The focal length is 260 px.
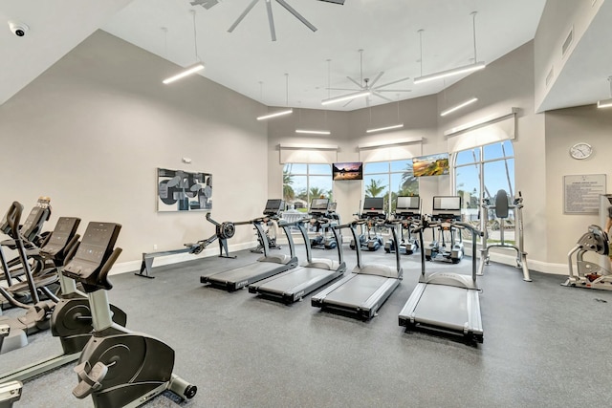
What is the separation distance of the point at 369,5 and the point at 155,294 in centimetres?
653

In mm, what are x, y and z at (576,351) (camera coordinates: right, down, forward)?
(2722, 1484, 2662)

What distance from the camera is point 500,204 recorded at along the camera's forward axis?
5844 mm

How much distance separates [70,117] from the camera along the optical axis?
16.8 ft

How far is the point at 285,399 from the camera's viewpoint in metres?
2.00

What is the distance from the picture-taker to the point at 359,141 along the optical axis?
10594 mm

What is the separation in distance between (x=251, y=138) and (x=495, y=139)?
24.0 feet

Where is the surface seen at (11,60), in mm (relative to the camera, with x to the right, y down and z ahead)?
(-3572, -1743, 3209)

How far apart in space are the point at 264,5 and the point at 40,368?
605 cm

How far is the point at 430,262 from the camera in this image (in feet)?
22.5

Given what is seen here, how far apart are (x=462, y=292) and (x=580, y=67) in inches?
148

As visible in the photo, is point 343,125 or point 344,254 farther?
point 343,125

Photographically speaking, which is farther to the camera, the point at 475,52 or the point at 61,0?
the point at 475,52

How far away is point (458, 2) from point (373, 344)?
20.2 ft

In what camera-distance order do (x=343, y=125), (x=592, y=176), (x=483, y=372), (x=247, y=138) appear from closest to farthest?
(x=483, y=372) < (x=592, y=176) < (x=247, y=138) < (x=343, y=125)

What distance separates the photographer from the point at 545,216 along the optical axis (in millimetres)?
5633

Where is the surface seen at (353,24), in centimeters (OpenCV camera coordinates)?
(101, -384, 564)

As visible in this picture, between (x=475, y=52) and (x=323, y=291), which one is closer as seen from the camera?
(x=323, y=291)

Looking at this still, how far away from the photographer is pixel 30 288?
292 cm

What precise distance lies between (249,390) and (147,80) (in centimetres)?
700

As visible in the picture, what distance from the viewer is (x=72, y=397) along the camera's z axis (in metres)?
2.04

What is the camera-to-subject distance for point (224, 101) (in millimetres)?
8344

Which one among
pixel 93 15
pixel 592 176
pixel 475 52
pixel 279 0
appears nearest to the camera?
pixel 93 15
